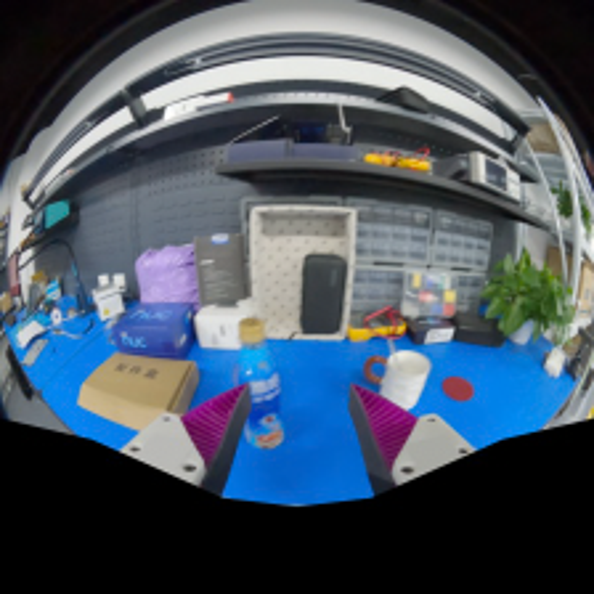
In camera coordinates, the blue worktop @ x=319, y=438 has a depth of 0.328 meters.
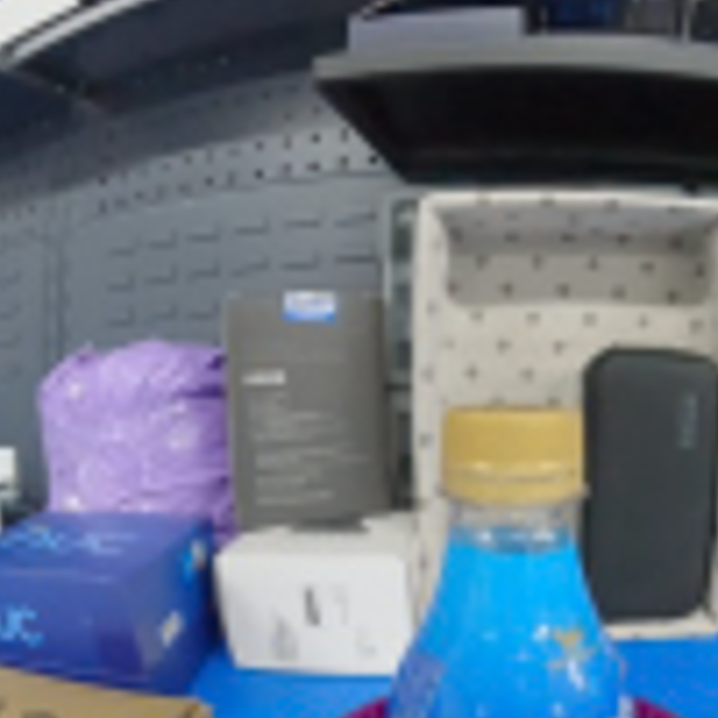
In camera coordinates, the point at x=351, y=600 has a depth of 0.419 meters.
